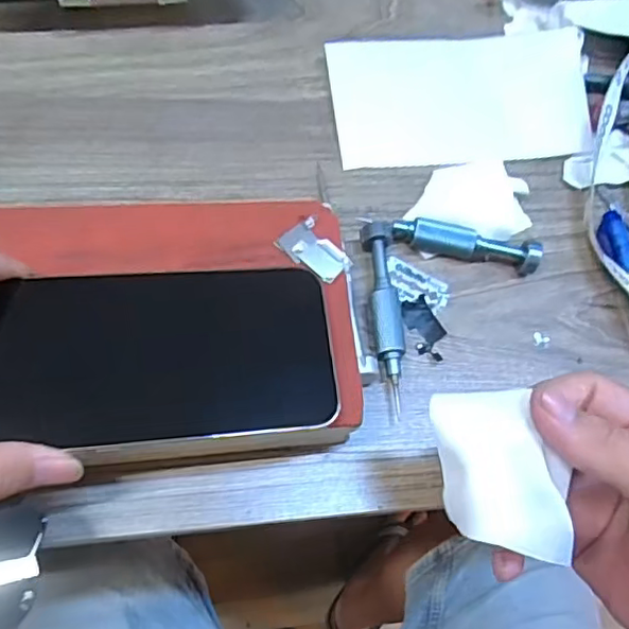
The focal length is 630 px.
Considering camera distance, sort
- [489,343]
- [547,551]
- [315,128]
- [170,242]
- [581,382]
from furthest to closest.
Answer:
1. [315,128]
2. [489,343]
3. [170,242]
4. [581,382]
5. [547,551]

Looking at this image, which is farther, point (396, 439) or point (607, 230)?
point (607, 230)

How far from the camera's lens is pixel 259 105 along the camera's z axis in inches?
15.55

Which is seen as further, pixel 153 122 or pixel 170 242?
pixel 153 122

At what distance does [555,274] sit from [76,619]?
386 mm

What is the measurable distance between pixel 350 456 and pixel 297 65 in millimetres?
233

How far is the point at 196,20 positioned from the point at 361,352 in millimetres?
218

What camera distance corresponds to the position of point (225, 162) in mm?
378

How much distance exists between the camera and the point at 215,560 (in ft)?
3.007

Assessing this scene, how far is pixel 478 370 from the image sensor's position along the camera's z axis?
34.6 centimetres

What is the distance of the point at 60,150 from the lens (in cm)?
36.6

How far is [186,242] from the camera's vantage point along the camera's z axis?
308 millimetres

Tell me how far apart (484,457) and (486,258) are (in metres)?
0.160

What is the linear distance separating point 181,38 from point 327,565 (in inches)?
29.33

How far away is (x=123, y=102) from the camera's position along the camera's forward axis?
382 millimetres

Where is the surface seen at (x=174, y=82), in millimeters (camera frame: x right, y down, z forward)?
(-78, -122, 391)

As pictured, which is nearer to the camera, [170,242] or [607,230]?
[170,242]

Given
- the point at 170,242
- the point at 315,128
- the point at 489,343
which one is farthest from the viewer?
the point at 315,128

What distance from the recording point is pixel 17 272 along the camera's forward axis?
10.73 inches

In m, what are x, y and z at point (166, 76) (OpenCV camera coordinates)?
(-0.083, -0.125, 0.391)

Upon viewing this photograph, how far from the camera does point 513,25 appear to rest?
1.464 ft

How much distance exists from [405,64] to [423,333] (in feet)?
0.536

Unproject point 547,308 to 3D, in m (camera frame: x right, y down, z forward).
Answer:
(0.133, 0.001, 0.368)
